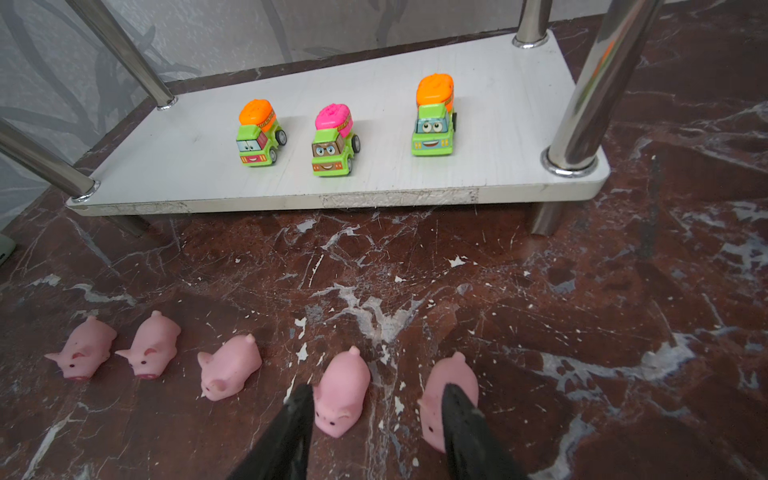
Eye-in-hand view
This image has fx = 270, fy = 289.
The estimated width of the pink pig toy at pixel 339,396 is 0.030 m.
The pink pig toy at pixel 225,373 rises 0.026 m from the floor.
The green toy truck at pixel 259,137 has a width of 0.041 m.
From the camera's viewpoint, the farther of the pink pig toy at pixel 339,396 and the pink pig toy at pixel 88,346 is the pink pig toy at pixel 88,346.
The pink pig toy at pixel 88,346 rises 0.027 m from the floor.
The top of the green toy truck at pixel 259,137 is 0.102 m above the floor.
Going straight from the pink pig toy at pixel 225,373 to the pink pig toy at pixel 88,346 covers 0.153 m.
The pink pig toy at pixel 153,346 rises 0.027 m from the floor.
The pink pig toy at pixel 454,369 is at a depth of 0.163 m.
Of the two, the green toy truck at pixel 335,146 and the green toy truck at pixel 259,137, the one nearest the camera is the green toy truck at pixel 335,146.
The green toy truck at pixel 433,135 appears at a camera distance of 0.190 m.
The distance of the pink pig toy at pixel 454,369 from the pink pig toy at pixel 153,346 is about 0.234 m.
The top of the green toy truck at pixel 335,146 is 0.099 m above the floor.
